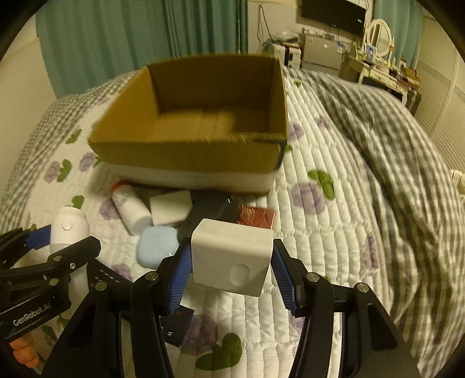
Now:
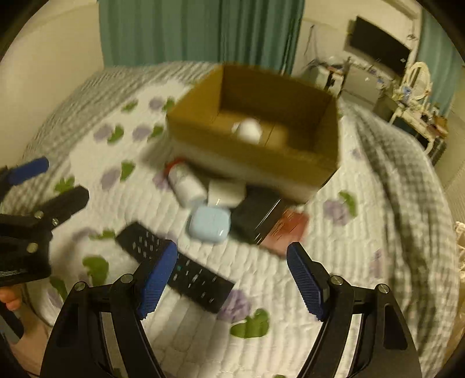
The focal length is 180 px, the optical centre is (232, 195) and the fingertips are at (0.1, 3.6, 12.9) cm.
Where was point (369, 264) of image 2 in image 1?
[361, 254]
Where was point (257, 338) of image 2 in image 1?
[229, 368]
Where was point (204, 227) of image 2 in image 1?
[151, 251]
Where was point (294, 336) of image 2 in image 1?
[277, 358]
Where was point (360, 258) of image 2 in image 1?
[349, 248]
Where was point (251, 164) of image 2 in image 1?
[190, 165]
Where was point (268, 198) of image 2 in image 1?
[216, 201]
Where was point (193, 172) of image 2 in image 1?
[136, 192]
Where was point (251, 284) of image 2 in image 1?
[216, 306]
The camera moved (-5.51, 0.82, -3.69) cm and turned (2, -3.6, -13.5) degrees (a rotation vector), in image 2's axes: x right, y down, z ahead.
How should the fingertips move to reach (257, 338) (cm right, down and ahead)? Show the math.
In image 1: (229, 368)
Lens distortion: too large to triangulate
Depth ~ 13.1 cm
Right of the camera ~ 2.5 cm
Down from the camera ~ 13.8 cm
From the fingertips = (right, down, depth) - fingertips = (2.5, 13.8, 13.1) - (0.1, 3.6, 12.9) = (2.4, 10.2, 0.2) cm
Would closing now pinch that exact spot? no
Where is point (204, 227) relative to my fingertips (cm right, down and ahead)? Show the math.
In image 1: (151, 251)
Lens distortion: too large to triangulate
Depth ~ 21.0 cm
Right of the camera = (x - centre x) * depth / focal length = (204 - 232) * 21.0 / 180 = -3.3 cm
Down from the camera = (y - centre y) * depth / focal length = (227 - 195) * 21.0 / 180 = 3.7 cm
From the fingertips = (right, down, depth) - fingertips = (-3.3, 3.7, 21.0) - (0.1, 3.6, 12.9) = (-3.4, 0.1, 8.1) cm
Would closing now pinch that exact spot? no
